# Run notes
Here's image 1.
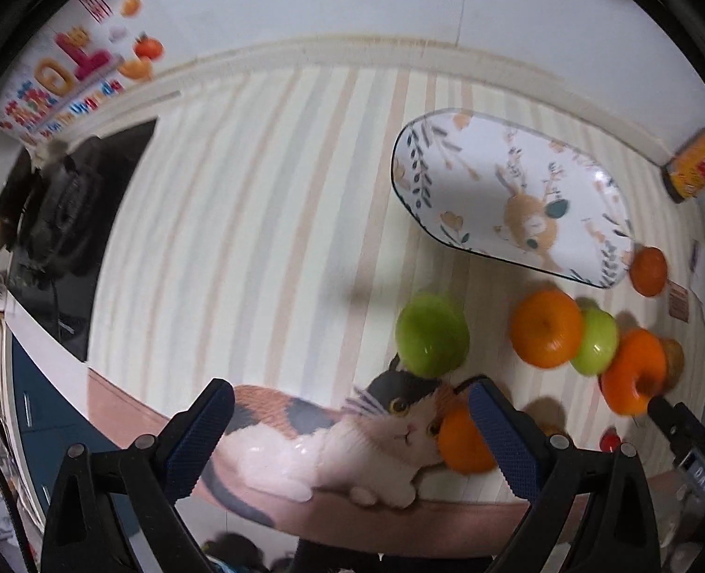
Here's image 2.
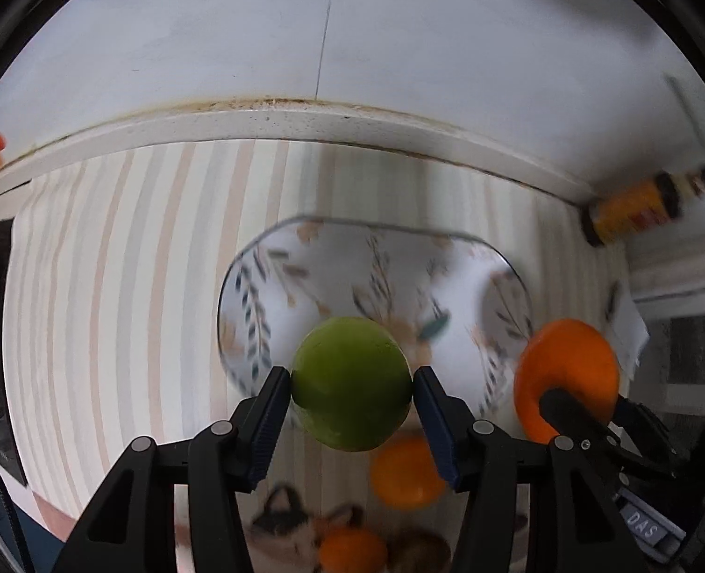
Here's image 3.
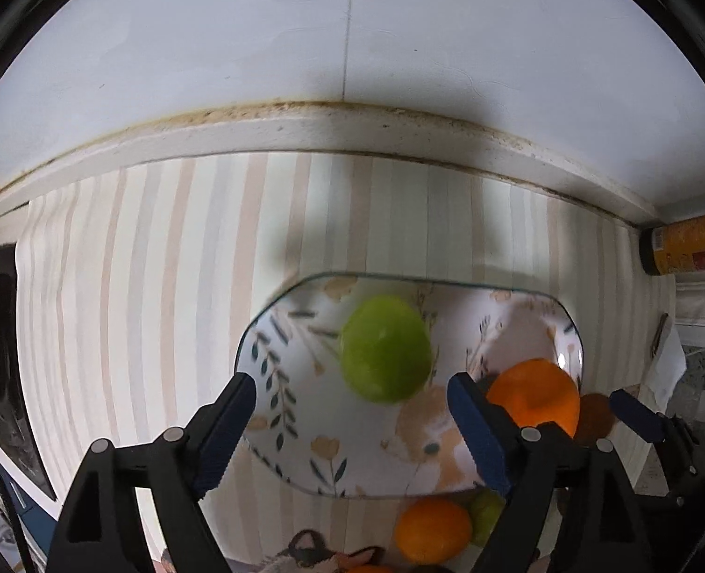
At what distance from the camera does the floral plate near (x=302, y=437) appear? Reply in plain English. 18.1cm.
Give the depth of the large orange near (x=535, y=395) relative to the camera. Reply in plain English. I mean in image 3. Its depth is about 13.5cm.
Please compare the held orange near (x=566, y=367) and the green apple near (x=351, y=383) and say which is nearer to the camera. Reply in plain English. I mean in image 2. The green apple is the nearer one.
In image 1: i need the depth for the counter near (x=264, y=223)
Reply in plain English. It's 26.6cm away.
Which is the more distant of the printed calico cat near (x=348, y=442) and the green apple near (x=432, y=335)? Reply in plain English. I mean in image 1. The printed calico cat is farther.
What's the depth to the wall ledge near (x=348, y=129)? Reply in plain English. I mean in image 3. About 17.4cm.
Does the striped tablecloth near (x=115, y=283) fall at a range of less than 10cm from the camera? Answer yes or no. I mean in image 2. No.
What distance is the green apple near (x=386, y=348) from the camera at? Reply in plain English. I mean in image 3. Roughly 13.8cm from the viewpoint.
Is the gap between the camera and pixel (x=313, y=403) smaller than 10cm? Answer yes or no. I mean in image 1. No.
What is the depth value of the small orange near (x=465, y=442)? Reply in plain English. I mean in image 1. I'd say 16.9cm.
